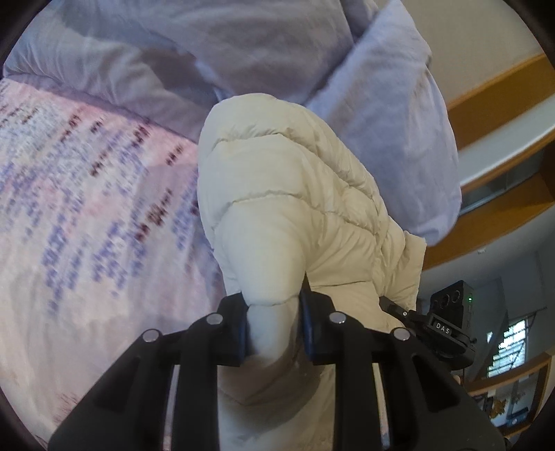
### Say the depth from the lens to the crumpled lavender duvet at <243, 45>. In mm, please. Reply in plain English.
Estimated at 160 mm.

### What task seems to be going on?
The gripper seems to be picking up or arranging a piece of clothing on a bed.

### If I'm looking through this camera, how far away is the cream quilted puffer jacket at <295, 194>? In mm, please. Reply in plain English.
The camera is 111 mm from the cream quilted puffer jacket at <295, 194>.

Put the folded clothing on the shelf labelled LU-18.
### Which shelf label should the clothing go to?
It should go to the shelf labelled LU-18.

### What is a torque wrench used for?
Tightening bolts to a set torque.

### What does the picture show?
A black gripper is at a cream quilted garment on a bed with patterned bedding, with a small black camera off to the right.

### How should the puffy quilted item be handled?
Grip gently, avoid snagging the fabric.

